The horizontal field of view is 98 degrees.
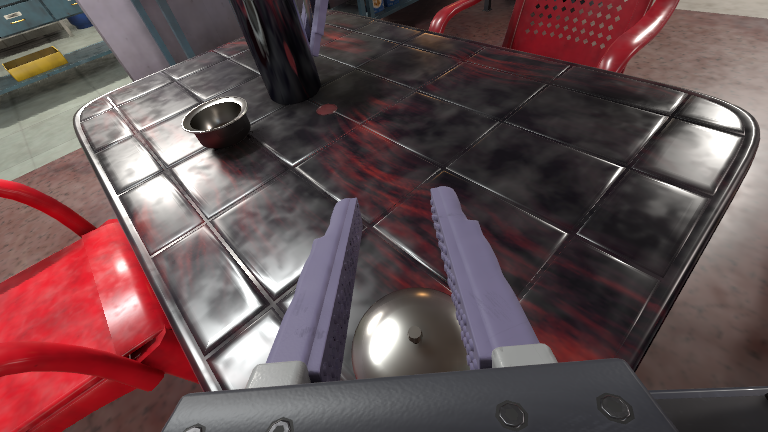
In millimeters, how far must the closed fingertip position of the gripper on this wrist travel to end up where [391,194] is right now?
248

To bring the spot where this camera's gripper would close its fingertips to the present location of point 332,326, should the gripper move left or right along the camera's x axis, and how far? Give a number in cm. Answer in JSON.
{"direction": "left", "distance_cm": 2.0}

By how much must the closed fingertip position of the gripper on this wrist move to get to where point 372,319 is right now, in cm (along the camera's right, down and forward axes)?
(-1.6, 9.4, 12.2)

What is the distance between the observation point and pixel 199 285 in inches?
14.21

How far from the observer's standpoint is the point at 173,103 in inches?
26.63

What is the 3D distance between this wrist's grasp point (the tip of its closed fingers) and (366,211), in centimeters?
23.5

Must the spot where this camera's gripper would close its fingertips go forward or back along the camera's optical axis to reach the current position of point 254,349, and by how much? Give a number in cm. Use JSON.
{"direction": "forward", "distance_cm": 13.6}

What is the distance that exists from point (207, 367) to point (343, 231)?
254 mm

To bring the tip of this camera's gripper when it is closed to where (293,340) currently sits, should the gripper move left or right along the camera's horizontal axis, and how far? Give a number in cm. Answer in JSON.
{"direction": "left", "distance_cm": 2.9}

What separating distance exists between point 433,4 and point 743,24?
213.6 cm

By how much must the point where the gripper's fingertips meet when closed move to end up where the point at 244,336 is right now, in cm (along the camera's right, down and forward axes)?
(-13.6, 11.7, 14.6)

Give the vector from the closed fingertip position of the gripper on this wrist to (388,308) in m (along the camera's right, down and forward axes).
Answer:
(-0.002, 0.085, 0.126)

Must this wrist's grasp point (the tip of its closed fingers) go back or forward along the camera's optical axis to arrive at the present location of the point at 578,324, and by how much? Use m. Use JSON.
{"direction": "forward", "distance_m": 0.113}

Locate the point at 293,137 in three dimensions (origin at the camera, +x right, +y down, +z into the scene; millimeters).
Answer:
(-144, -125, 532)

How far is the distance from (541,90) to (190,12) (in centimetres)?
238.6

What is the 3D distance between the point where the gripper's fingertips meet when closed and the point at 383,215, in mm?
229

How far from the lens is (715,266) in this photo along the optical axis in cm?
104.4

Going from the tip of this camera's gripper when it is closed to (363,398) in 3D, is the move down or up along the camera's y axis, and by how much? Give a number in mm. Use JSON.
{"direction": "down", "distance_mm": 35}

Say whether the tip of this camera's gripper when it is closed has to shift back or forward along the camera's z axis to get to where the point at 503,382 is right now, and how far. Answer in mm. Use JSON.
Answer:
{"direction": "back", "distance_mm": 112}

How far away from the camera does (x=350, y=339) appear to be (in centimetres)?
29.8
